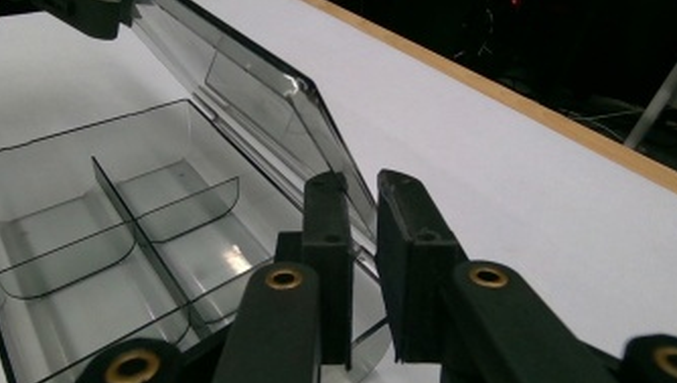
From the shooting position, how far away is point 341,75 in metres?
0.405

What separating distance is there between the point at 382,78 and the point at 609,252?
9.22 inches

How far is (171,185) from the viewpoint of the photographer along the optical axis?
0.268 meters

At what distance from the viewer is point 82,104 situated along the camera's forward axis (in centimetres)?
32.4

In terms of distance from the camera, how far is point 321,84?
0.390 meters

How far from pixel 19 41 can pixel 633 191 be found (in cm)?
52.4

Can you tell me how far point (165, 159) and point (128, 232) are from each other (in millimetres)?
72

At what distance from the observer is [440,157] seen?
328mm

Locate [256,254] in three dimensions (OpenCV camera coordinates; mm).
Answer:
(-44, 34, 236)

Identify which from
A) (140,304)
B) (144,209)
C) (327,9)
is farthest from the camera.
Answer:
(327,9)

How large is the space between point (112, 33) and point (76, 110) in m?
0.142

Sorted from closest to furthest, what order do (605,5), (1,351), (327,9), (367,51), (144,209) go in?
(1,351)
(144,209)
(367,51)
(327,9)
(605,5)

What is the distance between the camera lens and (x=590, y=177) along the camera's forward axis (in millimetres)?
330

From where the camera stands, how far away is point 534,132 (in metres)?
0.367

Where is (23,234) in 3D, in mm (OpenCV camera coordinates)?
(-167, 23, 227)

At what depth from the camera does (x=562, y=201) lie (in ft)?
1.000

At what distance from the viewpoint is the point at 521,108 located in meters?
0.428

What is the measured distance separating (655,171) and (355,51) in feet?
0.947

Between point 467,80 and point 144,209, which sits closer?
point 144,209

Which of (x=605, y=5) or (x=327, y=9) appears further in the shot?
(x=605, y=5)

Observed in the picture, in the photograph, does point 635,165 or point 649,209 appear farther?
point 635,165

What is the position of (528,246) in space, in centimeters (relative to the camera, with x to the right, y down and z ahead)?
(11.4, 3.3, 26.9)
